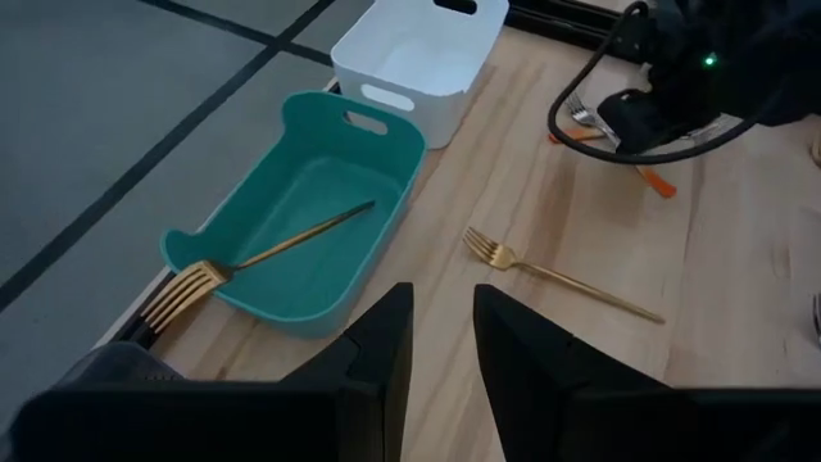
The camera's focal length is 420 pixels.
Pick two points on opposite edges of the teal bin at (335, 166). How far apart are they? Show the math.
Real size ≈ 20.7 cm
Edge pixels: (239, 307), (351, 100)
Size in pixels = √((351 - 239)² + (307 - 100)²) = 235 px
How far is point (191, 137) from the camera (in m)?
1.566
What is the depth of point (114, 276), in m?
1.252
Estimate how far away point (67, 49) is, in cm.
182.3
